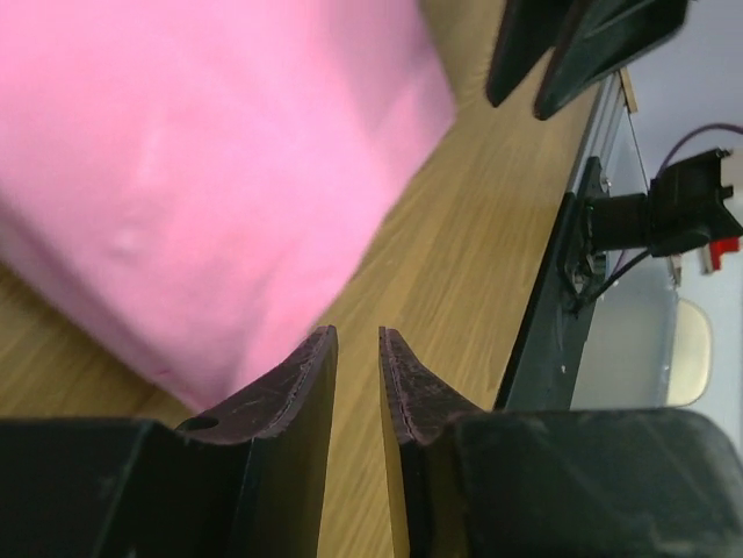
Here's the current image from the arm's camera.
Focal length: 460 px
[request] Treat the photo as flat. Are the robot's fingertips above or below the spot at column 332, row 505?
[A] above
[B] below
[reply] A
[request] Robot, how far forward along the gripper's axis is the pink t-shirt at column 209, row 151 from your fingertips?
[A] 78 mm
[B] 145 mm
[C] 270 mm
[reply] A
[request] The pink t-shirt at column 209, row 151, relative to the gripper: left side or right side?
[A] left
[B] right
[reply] A
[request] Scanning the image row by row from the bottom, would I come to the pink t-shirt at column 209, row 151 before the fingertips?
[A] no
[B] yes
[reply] A
